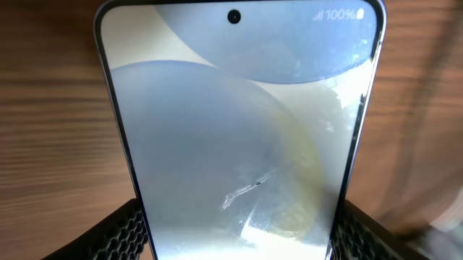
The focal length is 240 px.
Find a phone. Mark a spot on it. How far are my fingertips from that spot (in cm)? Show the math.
Where the fingertips would meet: at (229, 213), depth ≈ 9.5 cm
Phone: at (239, 75), depth ≈ 6.5 cm
Ahead = object depth - fingertip depth = 6.5 - 9.5 = -3.0 cm
Right of the fingertips ≈ 0.3 cm
Down from the fingertips ≈ -4.9 cm
Straight-line distance = √(ahead² + right² + down²) = √((-3.0)² + 0.3² + (-4.9)²) = 5.8 cm
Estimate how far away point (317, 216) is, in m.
0.085
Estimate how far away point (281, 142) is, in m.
0.073
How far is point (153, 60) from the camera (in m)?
0.064
